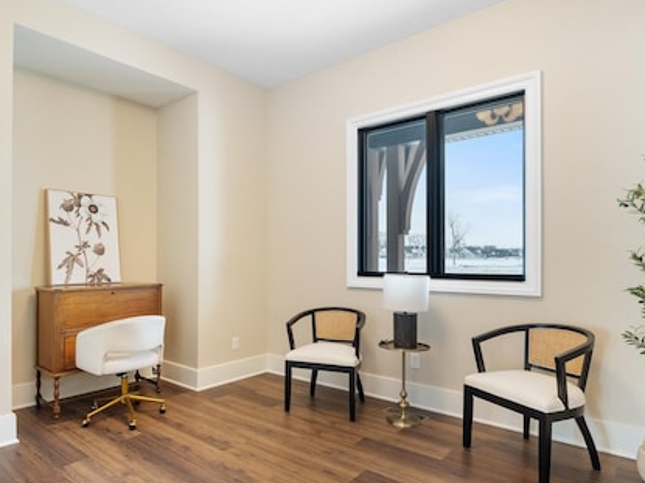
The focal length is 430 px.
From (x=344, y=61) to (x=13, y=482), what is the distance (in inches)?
159

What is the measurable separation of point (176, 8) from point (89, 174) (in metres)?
1.66

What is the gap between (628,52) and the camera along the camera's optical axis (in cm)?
289

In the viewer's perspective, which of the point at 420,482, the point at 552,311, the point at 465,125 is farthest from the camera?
the point at 465,125

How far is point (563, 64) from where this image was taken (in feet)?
10.2

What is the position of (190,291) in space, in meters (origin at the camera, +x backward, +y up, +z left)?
(-4.02, -0.48, 1.27)

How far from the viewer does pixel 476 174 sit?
11.6 ft

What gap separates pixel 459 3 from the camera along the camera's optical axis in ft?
10.9

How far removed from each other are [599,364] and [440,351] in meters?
1.02

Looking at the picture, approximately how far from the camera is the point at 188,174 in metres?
4.11

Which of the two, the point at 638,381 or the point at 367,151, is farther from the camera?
the point at 367,151

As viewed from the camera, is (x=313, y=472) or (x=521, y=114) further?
(x=521, y=114)

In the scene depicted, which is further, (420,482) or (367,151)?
(367,151)

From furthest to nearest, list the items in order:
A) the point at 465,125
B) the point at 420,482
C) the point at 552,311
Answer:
the point at 465,125 → the point at 552,311 → the point at 420,482

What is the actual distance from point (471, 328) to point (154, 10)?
338 cm

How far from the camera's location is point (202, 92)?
4.10 meters

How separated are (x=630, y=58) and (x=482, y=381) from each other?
7.14 feet

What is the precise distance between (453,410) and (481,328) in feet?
2.23

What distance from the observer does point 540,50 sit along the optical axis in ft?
10.5

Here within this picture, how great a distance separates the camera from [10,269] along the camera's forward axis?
2707mm

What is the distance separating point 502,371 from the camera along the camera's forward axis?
2874 mm

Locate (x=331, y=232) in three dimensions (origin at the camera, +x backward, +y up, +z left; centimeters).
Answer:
(-416, 8, -7)

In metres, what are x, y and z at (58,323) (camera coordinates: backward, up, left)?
(-3.17, -0.64, 2.04)
